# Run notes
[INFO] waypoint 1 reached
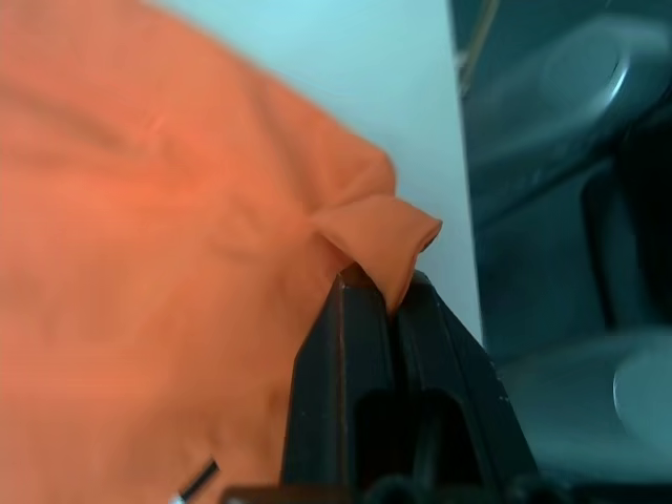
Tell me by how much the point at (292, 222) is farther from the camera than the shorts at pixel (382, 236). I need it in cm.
The point at (292, 222) is 2.4 cm farther back.
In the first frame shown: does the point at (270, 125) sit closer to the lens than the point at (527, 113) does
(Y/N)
Y
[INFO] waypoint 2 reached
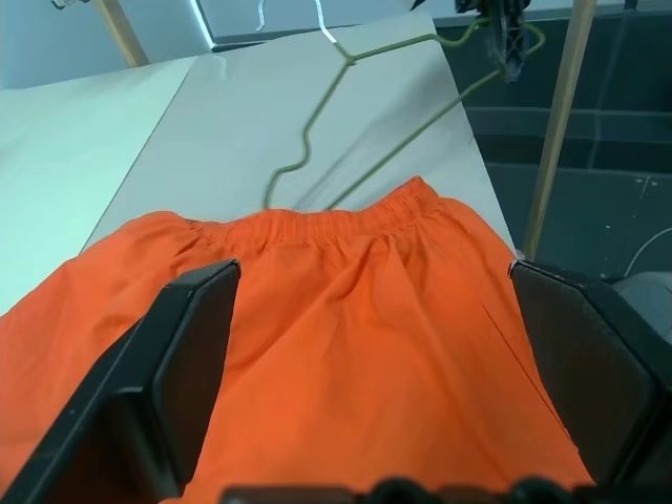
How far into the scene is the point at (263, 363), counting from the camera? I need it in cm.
The camera is 25.6 cm from the point at (263, 363).
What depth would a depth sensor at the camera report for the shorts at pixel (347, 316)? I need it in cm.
Its depth is about 26.7 cm.
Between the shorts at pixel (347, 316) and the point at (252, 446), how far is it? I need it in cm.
Around 9.4 cm.
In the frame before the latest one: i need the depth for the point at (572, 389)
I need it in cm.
The depth is 25.1 cm.
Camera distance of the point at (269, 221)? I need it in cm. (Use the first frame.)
11.1 cm from the camera.
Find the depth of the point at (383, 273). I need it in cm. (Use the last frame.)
Depth: 27.8 cm.
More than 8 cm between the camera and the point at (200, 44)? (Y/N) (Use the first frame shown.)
Y
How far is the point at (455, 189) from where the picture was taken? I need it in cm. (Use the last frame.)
About 34.4 cm.
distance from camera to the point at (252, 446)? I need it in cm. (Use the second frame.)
Roughly 22.2 cm from the viewpoint.
